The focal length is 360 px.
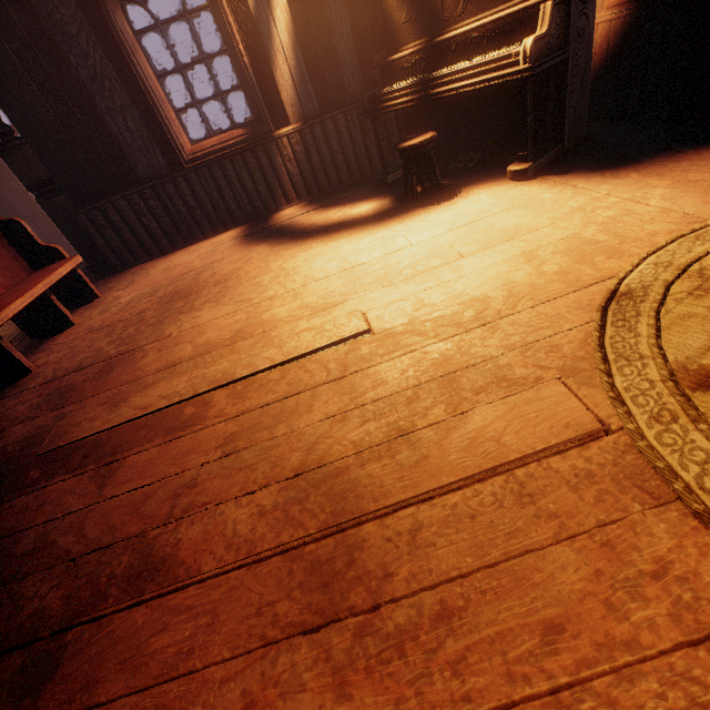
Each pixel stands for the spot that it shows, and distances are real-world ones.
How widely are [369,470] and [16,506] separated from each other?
1.78m

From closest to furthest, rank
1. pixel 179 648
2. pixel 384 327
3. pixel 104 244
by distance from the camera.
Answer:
pixel 179 648
pixel 384 327
pixel 104 244

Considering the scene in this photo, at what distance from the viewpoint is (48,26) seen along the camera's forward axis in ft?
11.7

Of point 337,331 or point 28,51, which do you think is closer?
point 337,331

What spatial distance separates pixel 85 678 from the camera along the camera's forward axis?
1.03 meters

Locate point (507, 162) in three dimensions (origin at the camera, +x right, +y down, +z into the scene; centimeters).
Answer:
(153, -193, 355)

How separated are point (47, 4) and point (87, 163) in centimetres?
139

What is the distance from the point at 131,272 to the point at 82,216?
833mm

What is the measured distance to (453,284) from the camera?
2.08 metres

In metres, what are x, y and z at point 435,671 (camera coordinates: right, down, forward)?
(0.18, 0.73, 0.82)

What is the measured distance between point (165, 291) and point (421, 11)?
3.64m

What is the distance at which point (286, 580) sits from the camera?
107 centimetres

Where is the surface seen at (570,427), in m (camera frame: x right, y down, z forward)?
(0.70, 0.24, 1.16)

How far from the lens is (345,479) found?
1.27m

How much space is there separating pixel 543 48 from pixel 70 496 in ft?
13.5

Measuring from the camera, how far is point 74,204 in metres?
4.44

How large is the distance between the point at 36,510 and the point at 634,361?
2612mm

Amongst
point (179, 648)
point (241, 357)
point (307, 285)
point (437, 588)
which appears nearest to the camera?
point (437, 588)

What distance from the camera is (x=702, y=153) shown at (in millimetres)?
2426

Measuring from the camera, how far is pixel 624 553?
0.88 metres

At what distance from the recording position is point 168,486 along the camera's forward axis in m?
1.52

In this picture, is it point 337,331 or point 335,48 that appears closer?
point 337,331

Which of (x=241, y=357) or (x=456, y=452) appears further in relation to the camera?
(x=241, y=357)
